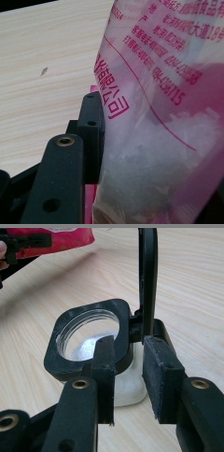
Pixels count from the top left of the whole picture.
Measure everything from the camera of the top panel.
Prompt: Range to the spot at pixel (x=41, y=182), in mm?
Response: 57 mm.

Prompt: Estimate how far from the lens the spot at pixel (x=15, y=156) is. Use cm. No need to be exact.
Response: 18 cm.

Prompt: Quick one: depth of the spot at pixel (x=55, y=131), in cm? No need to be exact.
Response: 19 cm.

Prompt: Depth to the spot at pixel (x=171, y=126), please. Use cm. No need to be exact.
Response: 6 cm.

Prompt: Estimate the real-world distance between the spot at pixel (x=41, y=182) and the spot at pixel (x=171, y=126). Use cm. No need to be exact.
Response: 4 cm.

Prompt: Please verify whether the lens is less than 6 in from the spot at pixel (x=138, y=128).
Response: Yes.

